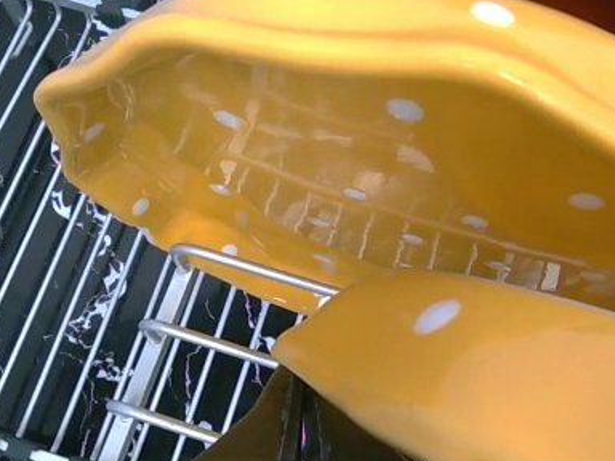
the point at (x=60, y=351) distance from viewpoint	430mm
the point at (x=479, y=418) distance from lens	76mm
nearer to lens (the point at (x=71, y=236) / the point at (x=495, y=108))	The point at (x=495, y=108)
the point at (x=106, y=21) range from camera	530mm
the point at (x=377, y=40) camera range	90mm
depth of the point at (x=114, y=47)	112mm
